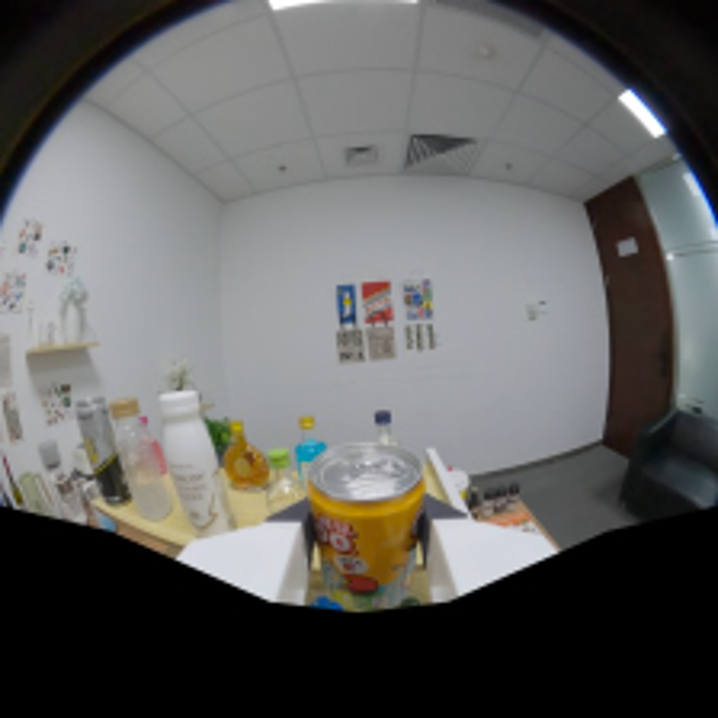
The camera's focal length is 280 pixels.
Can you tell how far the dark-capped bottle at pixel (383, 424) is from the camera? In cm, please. 30.4 cm
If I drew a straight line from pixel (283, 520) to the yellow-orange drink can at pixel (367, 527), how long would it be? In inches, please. 1.4 in
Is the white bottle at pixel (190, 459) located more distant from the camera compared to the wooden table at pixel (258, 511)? no
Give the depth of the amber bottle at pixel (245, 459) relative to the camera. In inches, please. 12.3 in
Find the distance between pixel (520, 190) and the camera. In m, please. 1.834 m
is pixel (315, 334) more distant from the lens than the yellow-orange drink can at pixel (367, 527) yes
